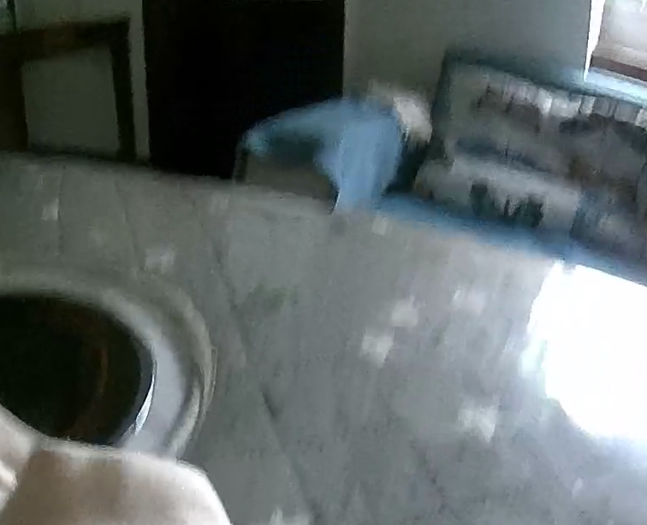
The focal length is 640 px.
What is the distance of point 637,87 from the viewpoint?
5.495 ft

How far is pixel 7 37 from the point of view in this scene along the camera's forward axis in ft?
6.156

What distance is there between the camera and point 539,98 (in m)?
1.587

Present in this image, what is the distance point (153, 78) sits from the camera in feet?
7.844

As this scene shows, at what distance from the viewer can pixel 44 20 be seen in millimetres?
2506

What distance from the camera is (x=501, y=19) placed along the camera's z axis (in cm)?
177.3

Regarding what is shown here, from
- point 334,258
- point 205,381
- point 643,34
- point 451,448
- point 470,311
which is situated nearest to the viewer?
point 451,448

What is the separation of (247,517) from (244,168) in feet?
3.839

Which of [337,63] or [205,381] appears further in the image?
[337,63]

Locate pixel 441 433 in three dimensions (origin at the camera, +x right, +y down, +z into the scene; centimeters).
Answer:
(5.4, 7.5, 27.6)

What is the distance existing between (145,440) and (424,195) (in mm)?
1372

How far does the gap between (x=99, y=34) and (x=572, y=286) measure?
228.3 centimetres

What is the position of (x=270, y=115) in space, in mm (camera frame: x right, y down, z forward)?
(-191, -569, 2406)

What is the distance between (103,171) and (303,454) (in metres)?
0.474

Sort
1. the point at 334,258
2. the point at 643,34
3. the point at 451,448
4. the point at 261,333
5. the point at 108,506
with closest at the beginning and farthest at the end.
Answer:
the point at 108,506
the point at 451,448
the point at 261,333
the point at 334,258
the point at 643,34

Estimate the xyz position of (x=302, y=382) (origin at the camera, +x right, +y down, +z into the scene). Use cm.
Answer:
(-1.0, 5.8, 30.5)

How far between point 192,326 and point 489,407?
165 mm

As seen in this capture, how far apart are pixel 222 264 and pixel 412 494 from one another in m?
0.235

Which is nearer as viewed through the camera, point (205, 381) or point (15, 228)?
point (205, 381)

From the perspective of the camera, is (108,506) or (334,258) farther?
(334,258)

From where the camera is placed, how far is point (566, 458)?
264 millimetres

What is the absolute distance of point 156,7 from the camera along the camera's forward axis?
2.282 m

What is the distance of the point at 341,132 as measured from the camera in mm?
1359
